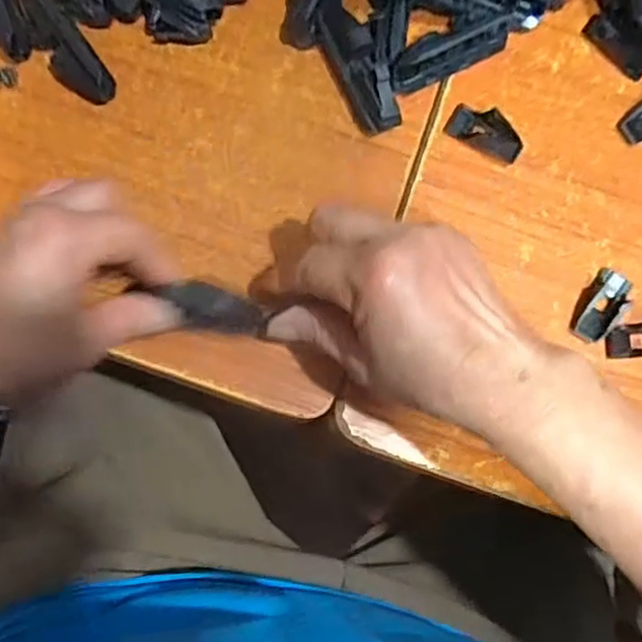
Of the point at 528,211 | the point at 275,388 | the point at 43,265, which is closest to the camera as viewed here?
the point at 43,265

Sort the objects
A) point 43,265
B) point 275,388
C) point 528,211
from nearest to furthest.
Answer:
point 43,265
point 275,388
point 528,211

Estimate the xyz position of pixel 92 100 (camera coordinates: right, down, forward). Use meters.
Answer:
(-0.127, -0.119, 0.384)

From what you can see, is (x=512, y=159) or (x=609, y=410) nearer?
(x=609, y=410)

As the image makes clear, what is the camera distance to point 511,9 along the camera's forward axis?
0.419 meters

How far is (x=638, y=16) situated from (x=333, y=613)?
0.366 m

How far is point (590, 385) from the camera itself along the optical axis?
0.973 ft

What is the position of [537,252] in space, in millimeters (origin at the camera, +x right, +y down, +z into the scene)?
(118, -35, 397)

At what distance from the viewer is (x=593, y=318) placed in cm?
39.1

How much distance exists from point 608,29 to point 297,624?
373mm

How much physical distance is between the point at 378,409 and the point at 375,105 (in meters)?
0.163

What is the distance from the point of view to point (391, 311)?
290 mm

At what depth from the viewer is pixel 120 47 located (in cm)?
39.6

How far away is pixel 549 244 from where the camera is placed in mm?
400

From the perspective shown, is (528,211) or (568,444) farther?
(528,211)

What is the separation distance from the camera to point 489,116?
40.7 centimetres

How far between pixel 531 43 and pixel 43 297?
31.4cm

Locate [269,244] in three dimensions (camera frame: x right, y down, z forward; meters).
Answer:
(-0.030, -0.040, 0.379)

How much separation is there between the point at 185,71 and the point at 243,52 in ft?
0.116

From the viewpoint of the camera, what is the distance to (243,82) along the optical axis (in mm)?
401

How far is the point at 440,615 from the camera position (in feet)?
1.421

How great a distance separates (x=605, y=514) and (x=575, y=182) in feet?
0.670

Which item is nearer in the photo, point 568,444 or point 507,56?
point 568,444
